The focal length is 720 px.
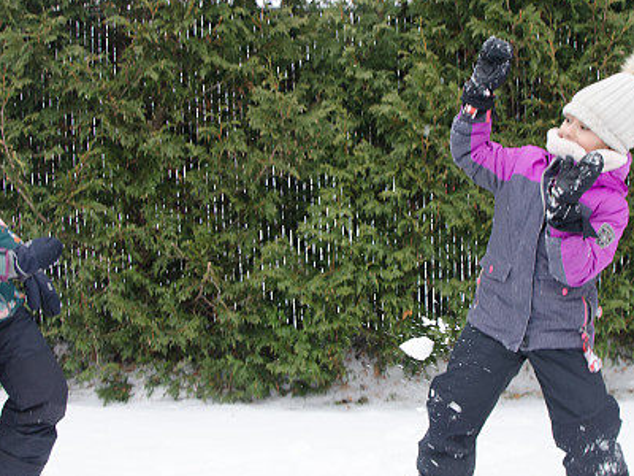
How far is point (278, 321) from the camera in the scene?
4.78m

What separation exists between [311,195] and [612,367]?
2.49 metres

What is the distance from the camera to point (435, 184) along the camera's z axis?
4663 millimetres

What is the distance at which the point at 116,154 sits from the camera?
4.77 metres

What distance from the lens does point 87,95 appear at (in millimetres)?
4637

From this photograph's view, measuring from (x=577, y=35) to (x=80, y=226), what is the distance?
355 centimetres

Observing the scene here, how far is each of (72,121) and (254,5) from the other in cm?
145

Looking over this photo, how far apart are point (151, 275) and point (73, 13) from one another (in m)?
1.79

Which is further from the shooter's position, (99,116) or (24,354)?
(99,116)

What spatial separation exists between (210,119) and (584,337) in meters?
2.86

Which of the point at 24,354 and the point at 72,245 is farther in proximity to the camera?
the point at 72,245

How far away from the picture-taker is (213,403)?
4.94 m

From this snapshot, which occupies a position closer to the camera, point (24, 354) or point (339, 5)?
point (24, 354)

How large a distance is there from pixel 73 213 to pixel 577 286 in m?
3.29

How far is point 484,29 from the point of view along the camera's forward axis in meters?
4.50

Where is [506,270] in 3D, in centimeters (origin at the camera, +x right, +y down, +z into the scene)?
(78, 13, 291)

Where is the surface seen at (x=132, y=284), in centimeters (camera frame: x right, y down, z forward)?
(-121, 30, 486)

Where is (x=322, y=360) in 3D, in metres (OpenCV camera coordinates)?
(0.04, 0.81, 4.83)

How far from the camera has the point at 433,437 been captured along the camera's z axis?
10.1ft

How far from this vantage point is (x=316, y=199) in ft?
16.2

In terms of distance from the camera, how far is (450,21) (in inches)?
186
